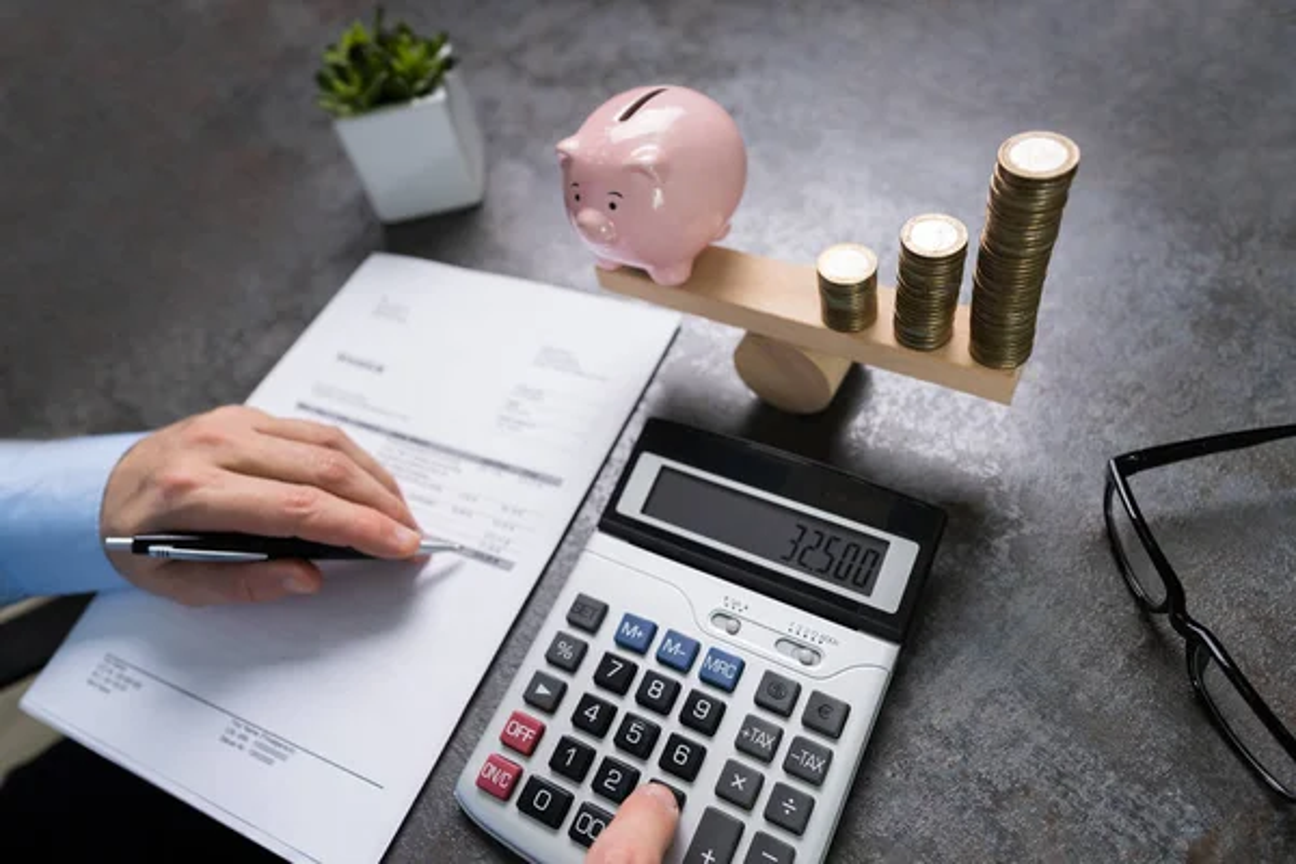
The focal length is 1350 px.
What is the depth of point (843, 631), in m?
0.508
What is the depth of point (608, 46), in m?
0.775
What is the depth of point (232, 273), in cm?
71.4
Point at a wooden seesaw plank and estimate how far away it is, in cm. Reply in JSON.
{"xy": [800, 316], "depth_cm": 53.9}
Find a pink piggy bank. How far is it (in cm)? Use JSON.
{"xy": [653, 180], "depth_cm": 51.6}
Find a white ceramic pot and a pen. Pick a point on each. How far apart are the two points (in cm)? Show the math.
White ceramic pot: pixel (420, 154), depth ~ 67.6 cm
Pen: pixel (243, 547), depth ~ 56.0 cm
Difference across the image ~ 19.4 cm
Depth difference = 67.6 - 56.0 = 11.6 cm
Straight-line distance = sqrt(difference across the image**2 + depth difference**2) = sqrt(19.4**2 + 11.6**2) = 22.6 cm
